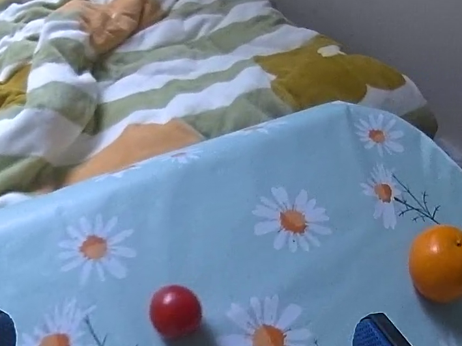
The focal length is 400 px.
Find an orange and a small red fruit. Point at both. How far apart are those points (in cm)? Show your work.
Orange: at (444, 263), depth ≈ 23.5 cm
Small red fruit: at (175, 311), depth ≈ 22.3 cm
Difference in the image plane ≈ 18.6 cm
Depth difference = 23.5 - 22.3 = 1.2 cm
Straight-line distance = √(difference in the image plane² + depth difference²) = √(18.6² + 1.2²) = 18.6 cm
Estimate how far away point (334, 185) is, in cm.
32.5
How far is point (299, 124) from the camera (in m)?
0.371
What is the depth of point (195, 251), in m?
0.277
